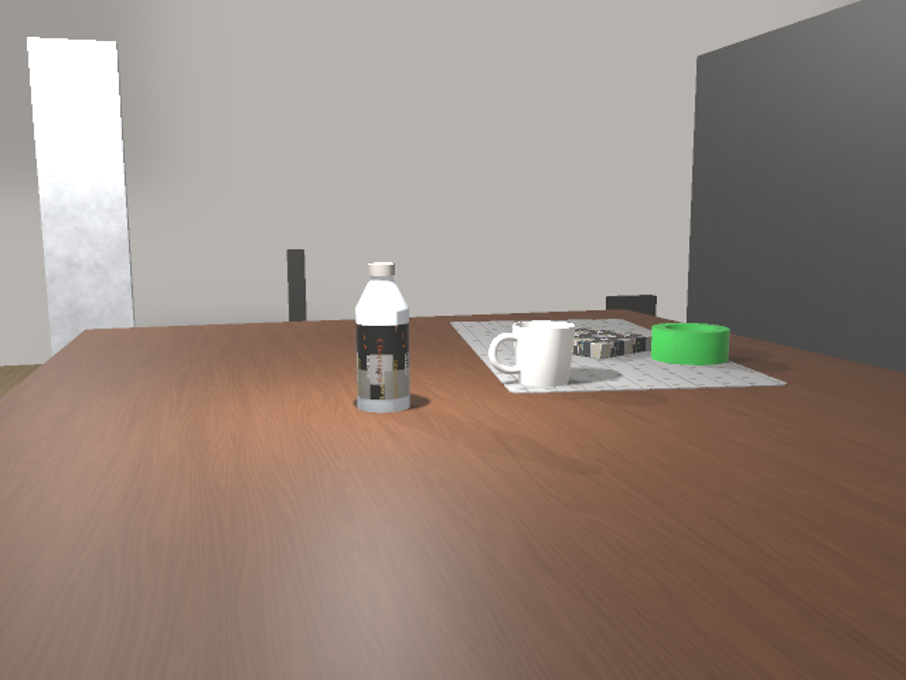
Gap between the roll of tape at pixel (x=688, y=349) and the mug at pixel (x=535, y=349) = 0.20 m
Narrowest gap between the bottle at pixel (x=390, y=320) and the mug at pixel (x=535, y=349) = 0.13 m
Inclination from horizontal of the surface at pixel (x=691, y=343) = 90°
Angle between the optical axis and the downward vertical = 81°
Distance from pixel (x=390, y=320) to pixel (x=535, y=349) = 0.22 m
